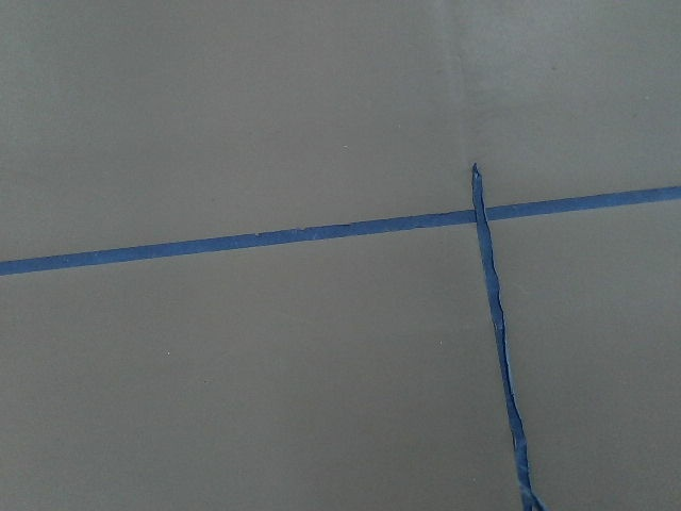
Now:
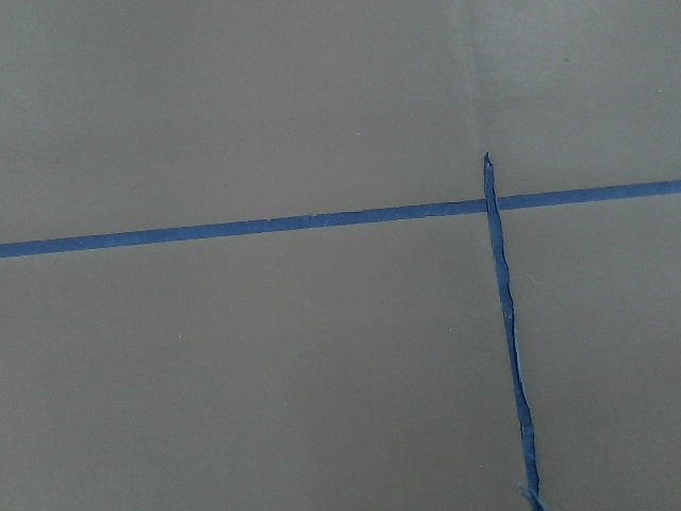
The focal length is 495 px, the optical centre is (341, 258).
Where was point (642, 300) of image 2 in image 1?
[632, 309]
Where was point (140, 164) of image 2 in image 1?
[127, 180]
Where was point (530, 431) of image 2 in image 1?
[522, 443]
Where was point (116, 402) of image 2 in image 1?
[105, 421]
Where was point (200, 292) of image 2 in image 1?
[188, 308]
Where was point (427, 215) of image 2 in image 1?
[416, 227]
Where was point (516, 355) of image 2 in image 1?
[507, 366]
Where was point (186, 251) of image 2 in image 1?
[174, 267]
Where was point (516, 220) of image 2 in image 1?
[505, 231]
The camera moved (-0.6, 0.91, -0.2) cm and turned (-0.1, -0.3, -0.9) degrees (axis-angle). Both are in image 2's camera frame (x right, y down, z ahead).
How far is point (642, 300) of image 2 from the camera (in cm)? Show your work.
Match in image 1: (632, 309)
Lens distortion: small
Corrected for the turn = (632, 309) rotated by (0.1, 0.3, 0.9) degrees = (635, 313)
Shift in y = 313 - 300 = 13 px
Pixels from centre = 313 - 258 = 55 px
Depth = (focal length × move down - pixels from centre × move ahead) / shift = (495 × 0.91 - 55 × (-0.2)) / 13 = (450.45 - (-11)) / 13 = 461.45 / 13 = 35.5 cm
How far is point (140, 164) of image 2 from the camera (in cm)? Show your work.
Match in image 1: (127, 180)
Lens distortion: small
Corrected for the turn = (127, 180) rotated by (0.1, 0.3, 0.9) degrees = (131, 176)
Shift in y = 176 - 164 = 12 px
Pixels from centre = 176 - 258 = -82 px
Depth = (focal length × move down - pixels from centre × move ahead) / shift = (495 × 0.91 - (-82) × (-0.2)) / 12 = (450.45 - 16.4) / 12 = 434.05 / 12 = 36.2 cm
